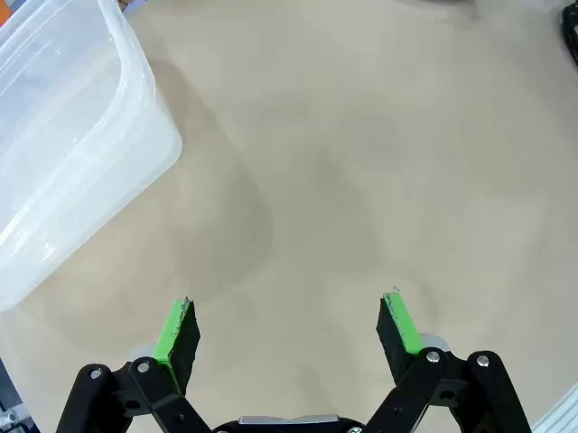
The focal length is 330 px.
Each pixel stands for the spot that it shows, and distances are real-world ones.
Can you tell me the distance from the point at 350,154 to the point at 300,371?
6.73 inches

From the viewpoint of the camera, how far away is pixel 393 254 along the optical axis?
0.234m

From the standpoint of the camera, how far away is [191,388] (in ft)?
0.790

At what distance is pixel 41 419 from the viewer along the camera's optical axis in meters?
0.255

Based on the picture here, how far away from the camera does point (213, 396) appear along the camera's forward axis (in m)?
0.238

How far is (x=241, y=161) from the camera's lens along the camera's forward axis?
0.253m

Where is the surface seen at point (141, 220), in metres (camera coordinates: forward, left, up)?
(0.258, 0.124, 0.001)

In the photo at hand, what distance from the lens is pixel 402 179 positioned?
9.37 inches

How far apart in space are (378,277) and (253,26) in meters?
0.245

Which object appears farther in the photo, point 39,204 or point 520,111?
point 520,111

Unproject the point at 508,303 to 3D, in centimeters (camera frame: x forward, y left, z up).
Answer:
(21.9, -17.9, -6.7)

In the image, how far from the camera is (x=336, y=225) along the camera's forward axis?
0.240 metres

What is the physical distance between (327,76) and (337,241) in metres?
0.136

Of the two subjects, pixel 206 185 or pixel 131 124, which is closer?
pixel 131 124

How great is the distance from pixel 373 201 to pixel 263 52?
160 millimetres

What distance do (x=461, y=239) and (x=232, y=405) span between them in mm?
226

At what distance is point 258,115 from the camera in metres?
0.255

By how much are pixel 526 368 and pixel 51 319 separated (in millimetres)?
456

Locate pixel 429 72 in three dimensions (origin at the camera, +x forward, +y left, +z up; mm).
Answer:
(243, -121, 128)

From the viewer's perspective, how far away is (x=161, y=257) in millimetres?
253

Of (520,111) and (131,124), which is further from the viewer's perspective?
(520,111)
